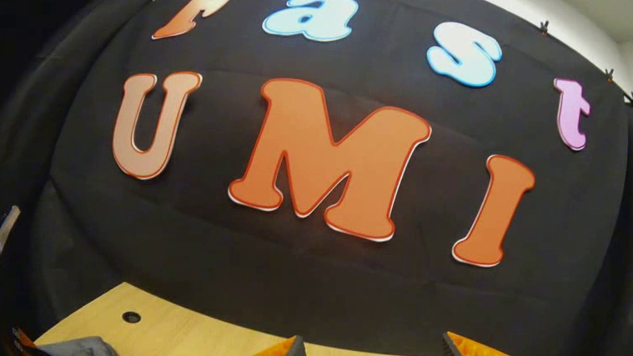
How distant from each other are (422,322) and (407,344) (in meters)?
0.10

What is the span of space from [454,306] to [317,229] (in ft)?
1.39

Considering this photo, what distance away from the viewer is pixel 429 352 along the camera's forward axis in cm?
54.9

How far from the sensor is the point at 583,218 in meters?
0.49

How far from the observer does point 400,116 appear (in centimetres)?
52.9

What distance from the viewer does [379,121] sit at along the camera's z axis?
0.53 m

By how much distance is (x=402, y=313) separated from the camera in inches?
21.71

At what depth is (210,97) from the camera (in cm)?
57.4

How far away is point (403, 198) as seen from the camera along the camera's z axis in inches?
21.18

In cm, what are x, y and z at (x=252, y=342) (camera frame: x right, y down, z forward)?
(-18.5, 45.0, 54.2)

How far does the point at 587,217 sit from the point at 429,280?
580 mm

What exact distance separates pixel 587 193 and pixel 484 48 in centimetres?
57.0

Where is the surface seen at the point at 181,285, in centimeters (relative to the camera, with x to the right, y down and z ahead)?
(-38.0, 29.9, 60.4)

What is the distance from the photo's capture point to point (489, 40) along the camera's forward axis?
513 mm

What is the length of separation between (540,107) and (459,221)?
42.7cm

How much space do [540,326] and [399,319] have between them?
1.771 ft

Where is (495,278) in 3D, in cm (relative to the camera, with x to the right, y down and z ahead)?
(45.6, 27.6, 52.5)

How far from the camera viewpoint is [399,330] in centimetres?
55.4
